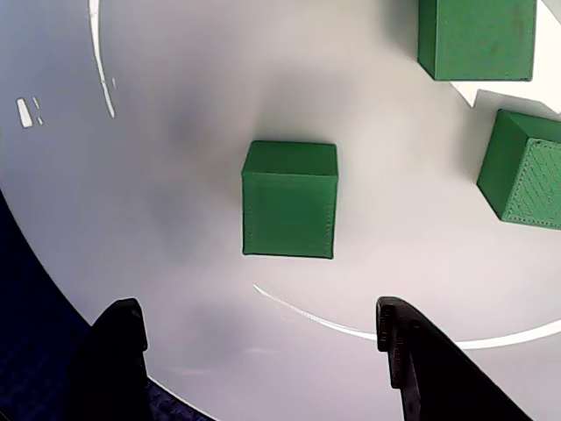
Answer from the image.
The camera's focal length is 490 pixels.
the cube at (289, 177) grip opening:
2.1 cm
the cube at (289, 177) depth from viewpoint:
10.6 cm
